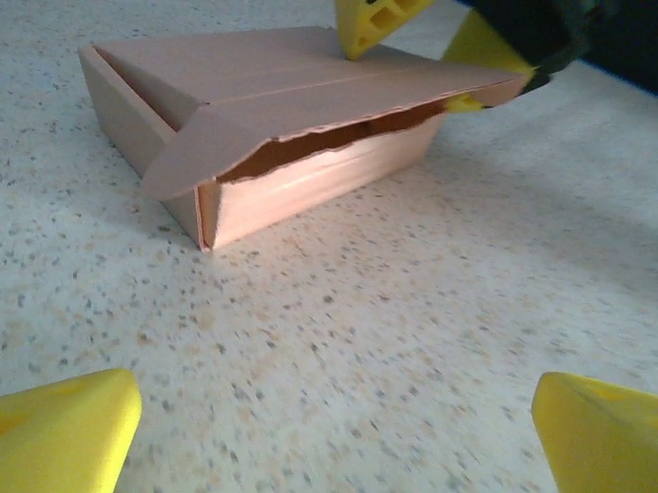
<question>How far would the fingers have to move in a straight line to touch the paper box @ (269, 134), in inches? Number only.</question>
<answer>2.7</answer>
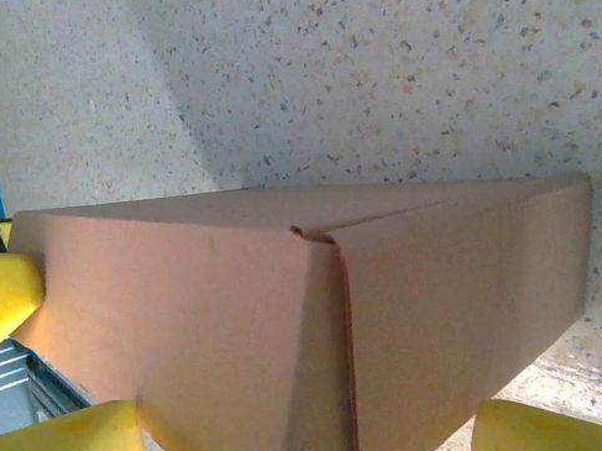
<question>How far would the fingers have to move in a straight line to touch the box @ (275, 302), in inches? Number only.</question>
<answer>1.4</answer>
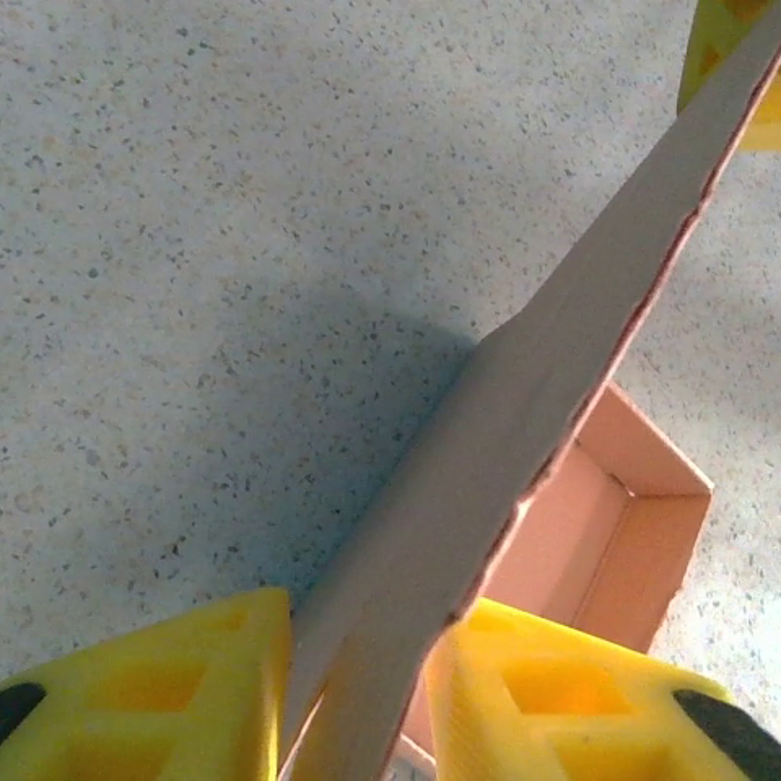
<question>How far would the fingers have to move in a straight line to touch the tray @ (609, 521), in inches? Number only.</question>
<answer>8.5</answer>
